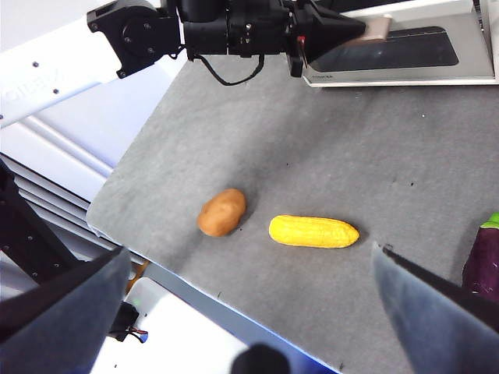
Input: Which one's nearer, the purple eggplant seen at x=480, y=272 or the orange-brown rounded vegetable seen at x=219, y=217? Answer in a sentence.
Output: The purple eggplant is closest.
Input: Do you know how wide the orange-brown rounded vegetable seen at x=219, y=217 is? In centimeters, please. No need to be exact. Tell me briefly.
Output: Just about 6 cm.
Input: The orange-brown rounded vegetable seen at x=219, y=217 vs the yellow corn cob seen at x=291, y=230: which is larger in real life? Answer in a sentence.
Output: The yellow corn cob is the larger one.
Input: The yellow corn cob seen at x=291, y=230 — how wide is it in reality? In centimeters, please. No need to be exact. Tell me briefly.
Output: About 4 cm across.
